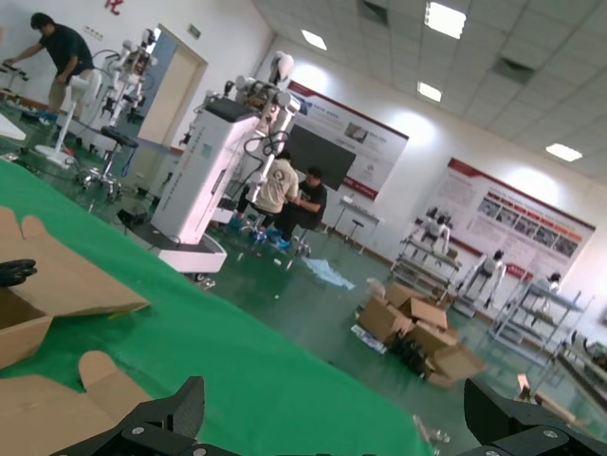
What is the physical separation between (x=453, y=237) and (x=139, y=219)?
17.452 ft

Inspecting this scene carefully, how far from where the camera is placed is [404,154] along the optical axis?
21.727 ft

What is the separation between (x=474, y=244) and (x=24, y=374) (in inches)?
260.96

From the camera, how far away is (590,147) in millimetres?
5443

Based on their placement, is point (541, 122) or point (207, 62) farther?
point (207, 62)

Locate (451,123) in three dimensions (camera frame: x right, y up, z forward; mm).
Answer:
(2583, 1889, 6531)

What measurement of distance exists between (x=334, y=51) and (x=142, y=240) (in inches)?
233.10

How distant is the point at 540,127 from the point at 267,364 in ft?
21.223

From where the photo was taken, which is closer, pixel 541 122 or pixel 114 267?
pixel 114 267

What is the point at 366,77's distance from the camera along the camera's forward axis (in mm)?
6873

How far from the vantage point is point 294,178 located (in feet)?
13.623

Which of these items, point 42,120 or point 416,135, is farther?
point 416,135

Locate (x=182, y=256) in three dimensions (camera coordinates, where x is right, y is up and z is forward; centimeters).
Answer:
(-76.3, -16.0, 230.2)

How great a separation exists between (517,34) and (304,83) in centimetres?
381.3

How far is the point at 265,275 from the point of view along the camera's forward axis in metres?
3.506

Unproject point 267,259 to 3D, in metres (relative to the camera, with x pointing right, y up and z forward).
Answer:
(-0.404, -0.318, 3.997)

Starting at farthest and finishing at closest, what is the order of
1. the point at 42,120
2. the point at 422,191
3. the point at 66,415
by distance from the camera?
1. the point at 422,191
2. the point at 42,120
3. the point at 66,415

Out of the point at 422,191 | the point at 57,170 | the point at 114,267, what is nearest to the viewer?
the point at 114,267

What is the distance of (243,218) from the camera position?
4.728m

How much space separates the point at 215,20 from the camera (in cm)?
666.0

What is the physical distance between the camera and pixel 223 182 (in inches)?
95.72

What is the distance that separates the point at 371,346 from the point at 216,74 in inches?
240.65

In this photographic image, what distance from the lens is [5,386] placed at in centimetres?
37.4
